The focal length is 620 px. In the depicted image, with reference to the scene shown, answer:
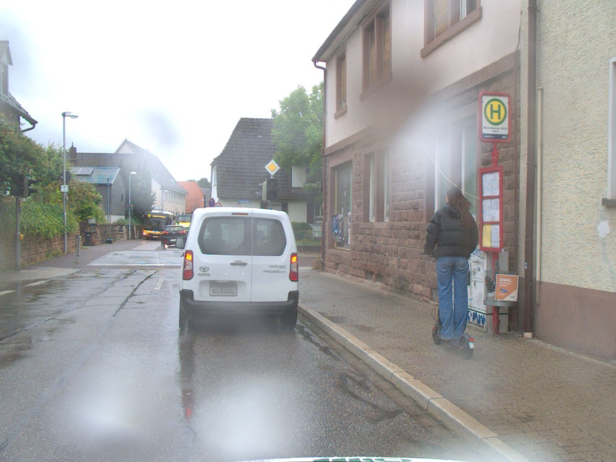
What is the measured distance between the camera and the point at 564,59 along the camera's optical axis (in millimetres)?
7299

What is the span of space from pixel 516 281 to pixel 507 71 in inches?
111

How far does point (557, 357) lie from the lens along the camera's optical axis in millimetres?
6654

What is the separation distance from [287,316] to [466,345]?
9.99 feet

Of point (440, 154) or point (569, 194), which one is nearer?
point (569, 194)

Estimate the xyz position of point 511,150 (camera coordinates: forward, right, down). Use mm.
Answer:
(8483, 2805, -1060)

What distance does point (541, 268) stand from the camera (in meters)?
7.72

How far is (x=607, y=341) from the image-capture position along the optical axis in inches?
256

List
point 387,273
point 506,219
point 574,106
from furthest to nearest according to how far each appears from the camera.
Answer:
1. point 387,273
2. point 506,219
3. point 574,106

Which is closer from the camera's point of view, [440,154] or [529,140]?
[529,140]

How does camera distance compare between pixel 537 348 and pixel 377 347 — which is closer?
pixel 537 348

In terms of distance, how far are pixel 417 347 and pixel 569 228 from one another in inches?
87.5

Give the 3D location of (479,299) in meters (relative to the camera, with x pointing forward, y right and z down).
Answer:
(7.05, 1.97, 0.75)

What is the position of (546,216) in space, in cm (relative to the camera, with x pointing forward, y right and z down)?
(764, 298, -17)

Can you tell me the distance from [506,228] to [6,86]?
86.9ft

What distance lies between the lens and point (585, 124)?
22.5 feet

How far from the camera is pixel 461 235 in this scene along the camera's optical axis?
273 inches

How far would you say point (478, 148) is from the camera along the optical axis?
9709 mm

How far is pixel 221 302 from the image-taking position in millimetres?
8815

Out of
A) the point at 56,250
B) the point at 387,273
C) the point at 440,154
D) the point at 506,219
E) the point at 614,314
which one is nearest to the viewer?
the point at 614,314

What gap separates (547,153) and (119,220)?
58.7m

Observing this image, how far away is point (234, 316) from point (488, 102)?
14.5 feet

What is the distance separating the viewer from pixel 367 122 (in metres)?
15.4
